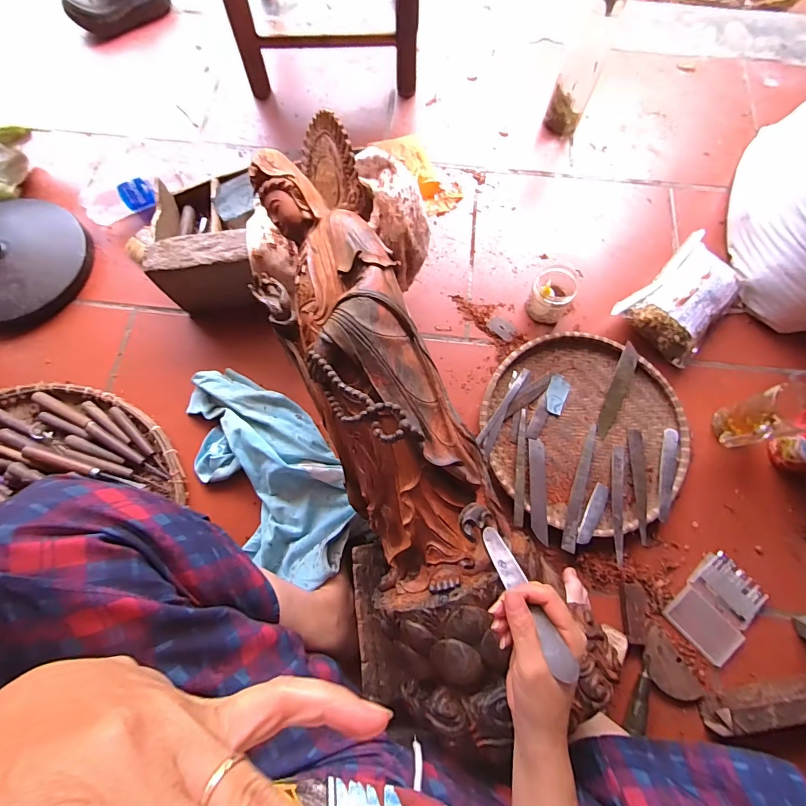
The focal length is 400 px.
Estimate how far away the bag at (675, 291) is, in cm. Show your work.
Opposite edges: (704, 231), (628, 321)
True span across the line of sight ~ 21.5 cm
Span in pixels = sqrt((704 - 628)**2 + (321 - 231)**2) = 118 px
Distance = focal length * true span / span in pixels = 400 * 21.5 / 118 = 72.9 cm
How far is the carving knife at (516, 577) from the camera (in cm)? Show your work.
Opposite edges: (482, 532), (574, 685)
True span across the line of sight ~ 15.9 cm
Span in pixels = sqrt((574 - 482)**2 + (685 - 532)**2) = 179 px
Distance = focal length * true span / span in pixels = 400 * 15.9 / 179 = 35.5 cm
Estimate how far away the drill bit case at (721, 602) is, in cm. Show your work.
Opposite edges: (749, 576), (689, 642)
True span across the line of sight ~ 13.4 cm
Span in pixels = sqrt((749 - 689)**2 + (642 - 576)**2) = 89 px
Distance = focal length * true span / span in pixels = 400 * 13.4 / 89 = 60.2 cm
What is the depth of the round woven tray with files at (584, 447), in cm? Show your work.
Opposite edges: (575, 331), (575, 553)
True span across the line of sight ~ 37.3 cm
Span in pixels = 553 - 331 = 222 px
Distance = focal length * true span / span in pixels = 400 * 37.3 / 222 = 67.2 cm
